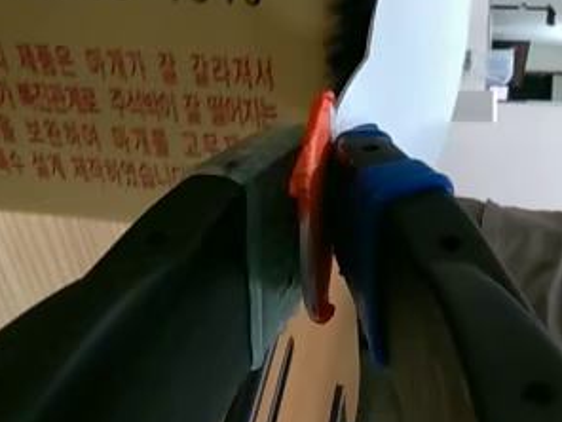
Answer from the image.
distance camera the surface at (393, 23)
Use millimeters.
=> 132
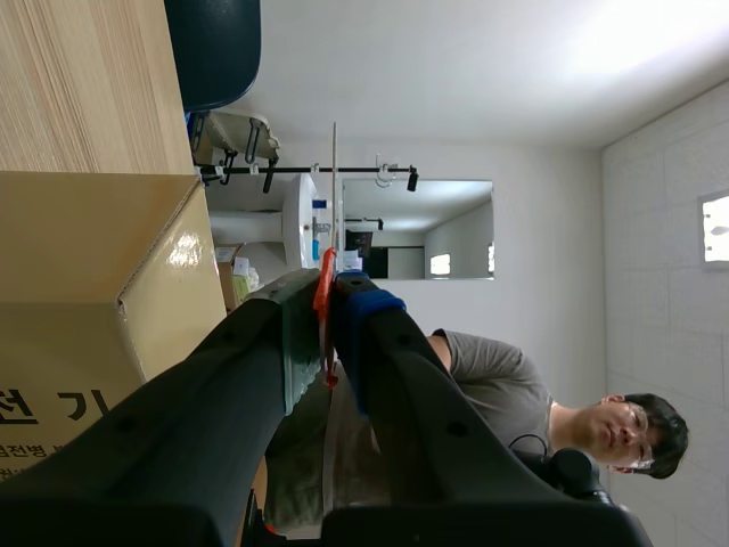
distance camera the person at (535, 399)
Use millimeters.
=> 957
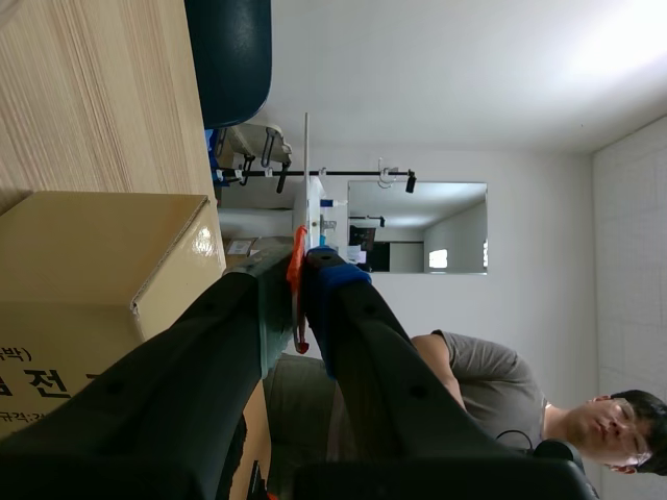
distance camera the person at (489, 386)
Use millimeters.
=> 898
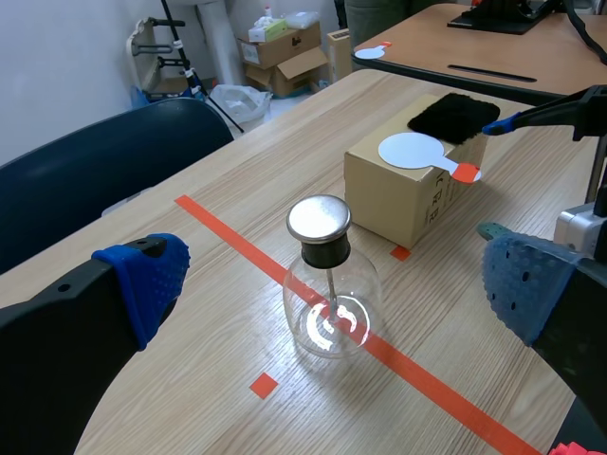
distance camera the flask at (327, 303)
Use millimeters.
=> 311
